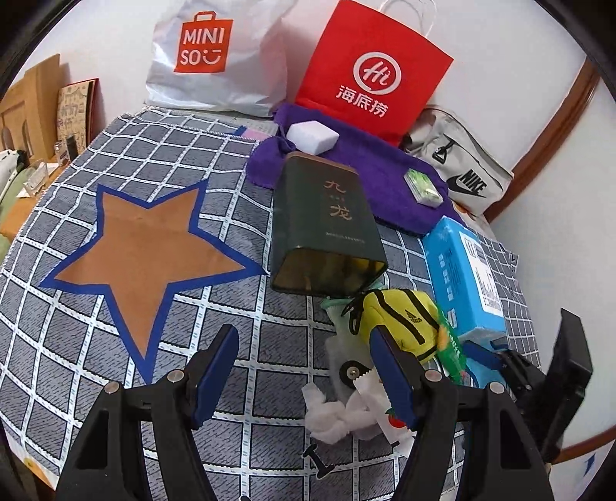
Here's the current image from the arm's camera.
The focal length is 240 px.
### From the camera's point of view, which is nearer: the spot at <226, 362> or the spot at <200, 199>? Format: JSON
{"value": "spot at <226, 362>"}

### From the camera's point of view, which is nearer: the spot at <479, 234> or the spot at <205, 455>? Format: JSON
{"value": "spot at <205, 455>"}

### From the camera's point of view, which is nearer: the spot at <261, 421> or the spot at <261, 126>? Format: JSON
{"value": "spot at <261, 421>"}

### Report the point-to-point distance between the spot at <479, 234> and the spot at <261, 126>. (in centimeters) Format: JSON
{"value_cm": 52.9}

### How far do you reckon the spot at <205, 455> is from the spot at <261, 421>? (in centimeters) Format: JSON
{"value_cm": 4.7}

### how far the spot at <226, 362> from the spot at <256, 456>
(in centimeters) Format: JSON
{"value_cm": 9.1}

